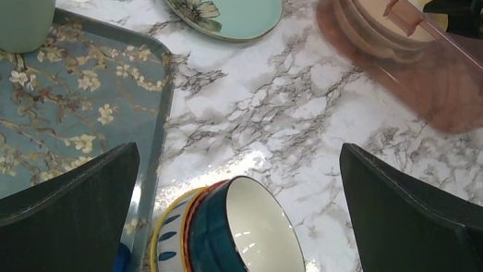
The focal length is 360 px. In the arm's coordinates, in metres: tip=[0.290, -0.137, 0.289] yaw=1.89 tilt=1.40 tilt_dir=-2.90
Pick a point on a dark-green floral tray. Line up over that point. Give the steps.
Dark-green floral tray: pixel (41, 111)
Going straight down, the gripper lands at: (140, 242)
Error right in the image ≈ -0.119 m
Error up in the image ≈ 0.121 m
Image right, in the arm's axes = (cos(yaw), sin(yaw)) = (cos(1.89), sin(1.89)) = (-0.314, 0.949)
Image up, in the arm's axes = (-sin(yaw), cos(yaw)) = (-0.949, -0.314)
Move = error right · image right + error up · image up = -0.119 · (-0.314, 0.949) + 0.121 · (-0.949, -0.314) = (-0.077, -0.151) m
Target = tip + move = (0.290, -0.137) + (-0.077, -0.151) = (0.213, -0.288) m
Length of the move = √((-0.077)² + (-0.151)²) = 0.169 m
Lined up already (within 0.02 m)? 0.169 ≥ 0.02, so no
